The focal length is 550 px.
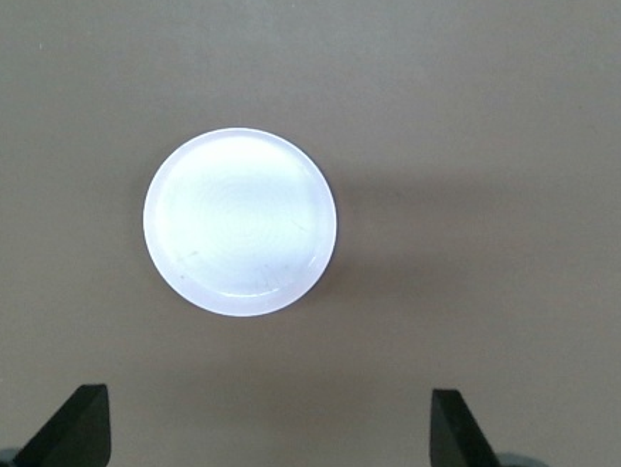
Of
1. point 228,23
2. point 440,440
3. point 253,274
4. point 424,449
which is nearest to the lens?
point 440,440

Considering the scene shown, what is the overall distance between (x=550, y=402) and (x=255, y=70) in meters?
0.451

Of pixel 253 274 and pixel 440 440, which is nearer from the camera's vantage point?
pixel 440 440

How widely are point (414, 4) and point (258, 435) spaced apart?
46.1cm

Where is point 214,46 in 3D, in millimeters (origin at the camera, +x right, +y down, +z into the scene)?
(-89, -174, 500)

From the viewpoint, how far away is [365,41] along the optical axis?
0.496 m

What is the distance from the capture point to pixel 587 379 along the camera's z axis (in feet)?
1.872

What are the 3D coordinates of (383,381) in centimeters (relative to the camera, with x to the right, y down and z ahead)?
(7.6, 15.2, 57.7)

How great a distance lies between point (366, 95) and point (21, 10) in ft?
1.081

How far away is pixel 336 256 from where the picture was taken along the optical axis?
0.546 meters

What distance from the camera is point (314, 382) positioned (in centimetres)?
57.9

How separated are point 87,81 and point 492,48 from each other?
1.247 ft

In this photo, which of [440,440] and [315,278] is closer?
[440,440]

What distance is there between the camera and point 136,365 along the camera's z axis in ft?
1.902

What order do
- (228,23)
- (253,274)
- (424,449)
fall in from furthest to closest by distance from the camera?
(424,449), (253,274), (228,23)

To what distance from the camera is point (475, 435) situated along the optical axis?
0.413 ft

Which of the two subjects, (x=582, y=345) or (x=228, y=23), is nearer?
(x=228, y=23)

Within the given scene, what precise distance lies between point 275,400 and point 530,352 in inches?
10.54

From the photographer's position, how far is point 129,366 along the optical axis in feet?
1.904

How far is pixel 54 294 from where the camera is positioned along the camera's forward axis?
562 mm

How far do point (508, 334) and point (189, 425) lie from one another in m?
0.347

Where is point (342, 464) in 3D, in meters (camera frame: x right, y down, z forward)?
(0.034, 0.247, 0.601)

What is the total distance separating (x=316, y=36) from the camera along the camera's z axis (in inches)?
19.52
